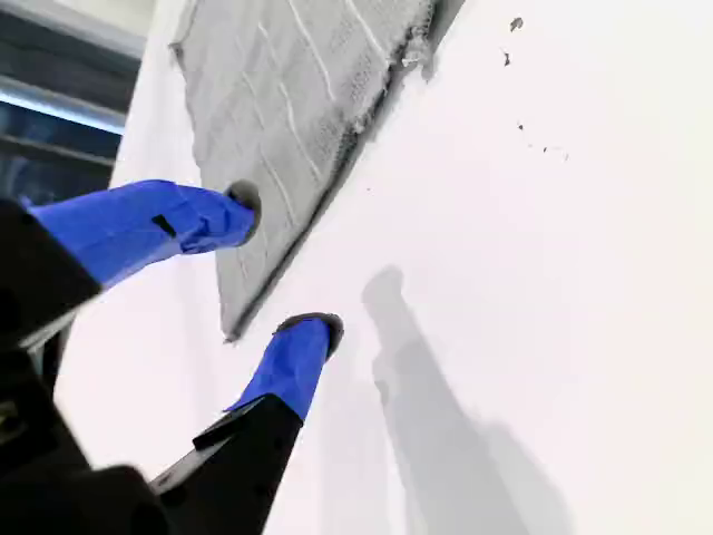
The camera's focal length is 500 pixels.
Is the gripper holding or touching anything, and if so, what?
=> The gripper's fingers are open and it isn't clearly holding anything, though one fingertip is over the grey cloth and may be touching it.
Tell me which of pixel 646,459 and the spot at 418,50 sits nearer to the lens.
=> pixel 646,459
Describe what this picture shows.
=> A black gripper with blue-wrapped fingertips reaches over a white surface where a grey textured cloth lies near some small dark specks.
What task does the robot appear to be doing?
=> It seems to be handling or wiping with a grey cloth on a white surface that has some dark specks.
